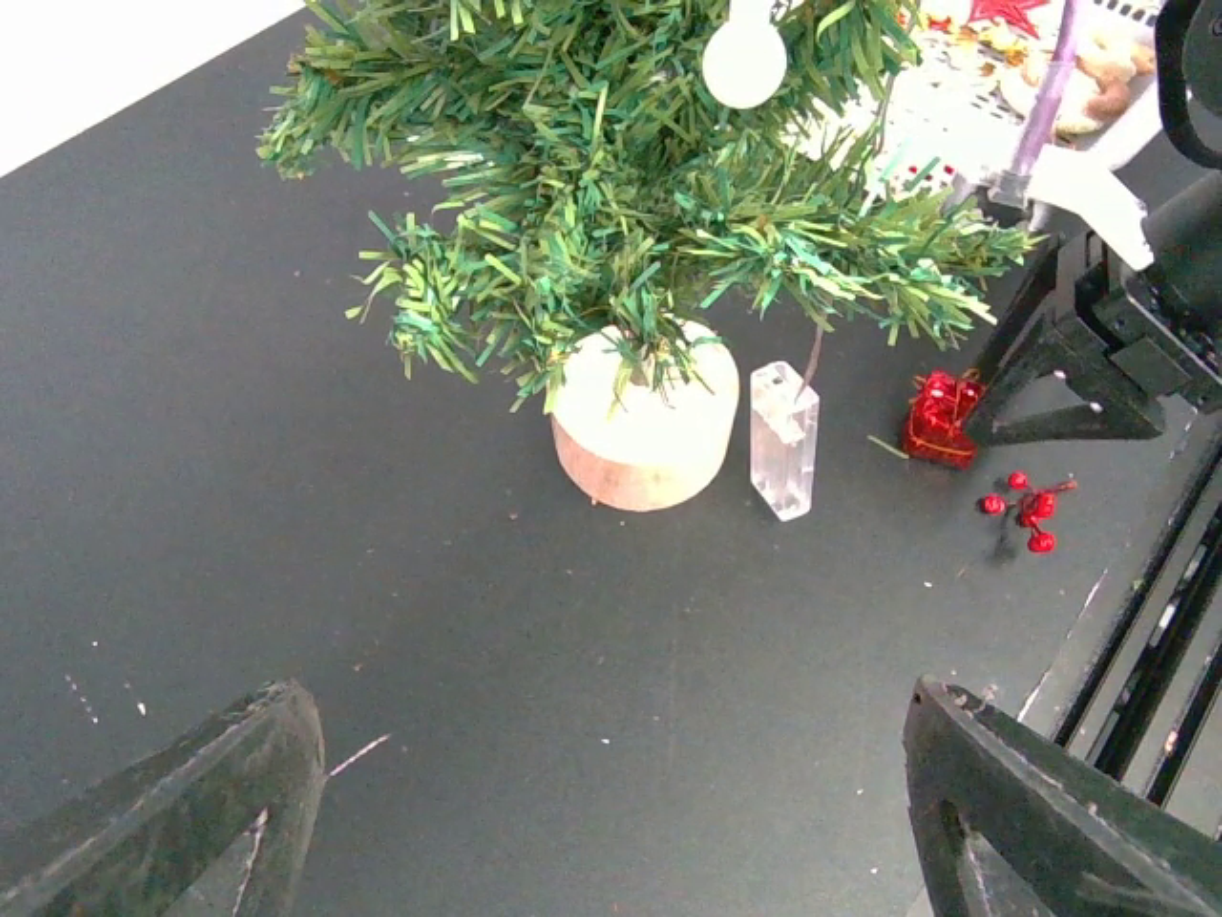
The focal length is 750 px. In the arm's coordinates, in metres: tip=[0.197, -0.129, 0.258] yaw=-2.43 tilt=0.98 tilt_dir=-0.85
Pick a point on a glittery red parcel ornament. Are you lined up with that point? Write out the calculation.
Glittery red parcel ornament: pixel (936, 438)
Spot straight below the gripper: (622, 851)
Offset right in the picture ≈ 0.159 m
Offset up in the picture ≈ 0.189 m
Picture right, in the arm's axes = (cos(yaw), sin(yaw)) = (cos(-2.43), sin(-2.43)) = (-0.757, -0.653)
Picture up, in the arm's axes = (-sin(yaw), cos(yaw)) = (0.653, -0.757)
Move = offset right × picture right + offset up × picture up = 0.159 × (-0.757, -0.653) + 0.189 × (0.653, -0.757) = (0.003, -0.247) m
Goal = tip + move = (0.197, -0.129) + (0.003, -0.247) = (0.200, -0.376) m
Length of the move = √(0.003² + (-0.247)²) = 0.247 m
Lined up (within 0.02 m)? 0.247 ≥ 0.02, so no
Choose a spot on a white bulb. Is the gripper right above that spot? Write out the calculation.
White bulb: pixel (745, 62)
Spot straight below the gripper: (622, 851)
Offset right in the picture ≈ 0.022 m
Offset up in the picture ≈ 0.113 m
Picture right, in the arm's axes = (cos(yaw), sin(yaw)) = (cos(-2.43), sin(-2.43)) = (-0.757, -0.653)
Picture up, in the arm's axes = (-sin(yaw), cos(yaw)) = (0.653, -0.757)
Move = offset right × picture right + offset up × picture up = 0.022 × (-0.757, -0.653) + 0.113 × (0.653, -0.757) = (0.057, -0.100) m
Goal = tip + move = (0.197, -0.129) + (0.057, -0.100) = (0.254, -0.229) m
Length of the move = √(0.057² + (-0.100)²) = 0.115 m
Lined up (within 0.02 m)? 0.115 ≥ 0.02, so no
